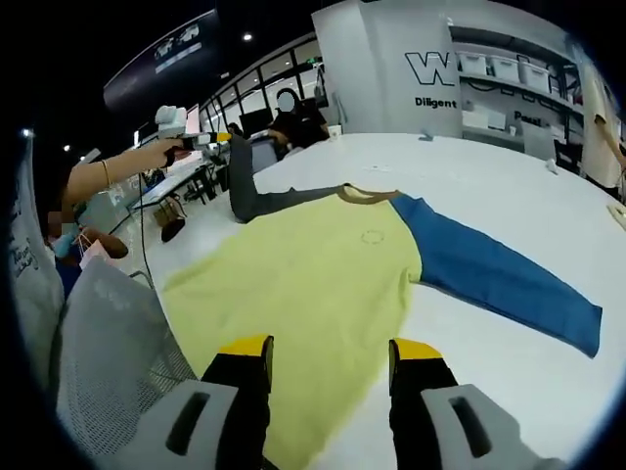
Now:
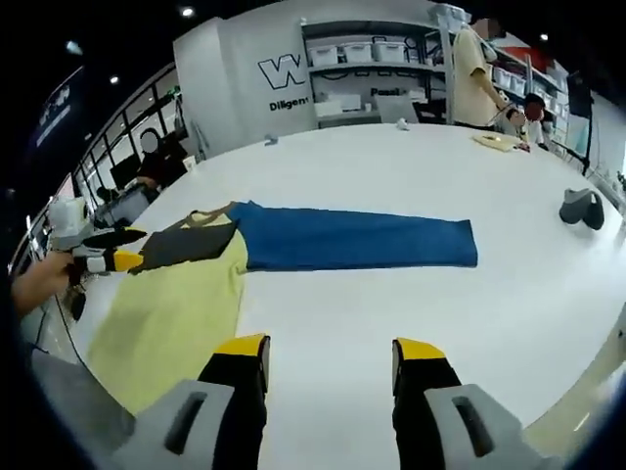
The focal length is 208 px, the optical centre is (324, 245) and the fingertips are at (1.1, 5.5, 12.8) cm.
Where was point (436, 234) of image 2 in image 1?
[579, 312]
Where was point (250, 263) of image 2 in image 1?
[425, 275]
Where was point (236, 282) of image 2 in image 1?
[408, 292]
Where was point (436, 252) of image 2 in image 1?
[575, 331]
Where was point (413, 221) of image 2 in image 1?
[567, 290]
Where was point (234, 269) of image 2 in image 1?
[407, 275]
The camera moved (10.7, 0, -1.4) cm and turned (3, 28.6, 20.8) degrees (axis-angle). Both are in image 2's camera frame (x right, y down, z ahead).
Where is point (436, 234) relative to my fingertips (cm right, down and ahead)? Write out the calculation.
Same point in image 1: (579, 312)
Lens distortion: too large to triangulate
Depth by eye ≈ 25.9 cm
Right of the camera ≈ 15.7 cm
Down from the camera ≈ -1.6 cm
Offset = (right, down, depth) − fingertips = (15.7, -1.6, 25.9) − (1.1, 5.5, 12.8) = (14.6, -7.1, 13.1) cm
If I closed now, would that point be between the fingertips? no
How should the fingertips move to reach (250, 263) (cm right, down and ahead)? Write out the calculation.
Same point in image 1: (425, 275)
Lens distortion: too large to triangulate
Depth by eye ≈ 26.6 cm
Right of the camera ≈ -9.9 cm
Down from the camera ≈ 2.4 cm
Offset = (right, down, depth) − fingertips = (-9.9, 2.4, 26.6) − (1.1, 5.5, 12.8) = (-11.0, -3.1, 13.8) cm
If I closed now, would that point be between the fingertips? no
